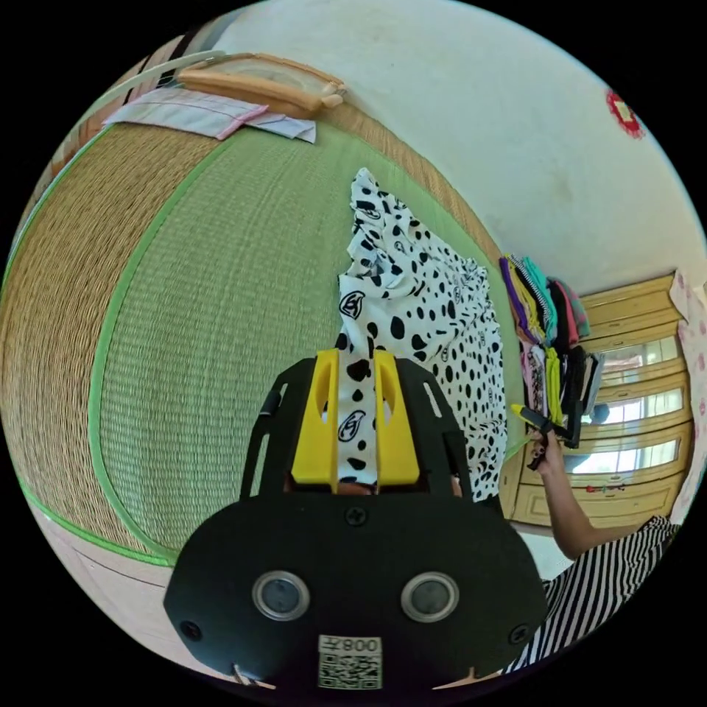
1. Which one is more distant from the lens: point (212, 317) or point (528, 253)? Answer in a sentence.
Point (528, 253) is further away.
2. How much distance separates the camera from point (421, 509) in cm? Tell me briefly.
Approximately 4.8 cm.
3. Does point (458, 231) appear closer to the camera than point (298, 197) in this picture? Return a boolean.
False
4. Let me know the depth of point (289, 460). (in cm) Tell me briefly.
6.5 cm, roughly.
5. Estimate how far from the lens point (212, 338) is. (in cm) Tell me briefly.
Close to 16.3 cm.
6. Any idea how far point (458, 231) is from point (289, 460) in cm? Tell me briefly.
Straight line: 74.8 cm.
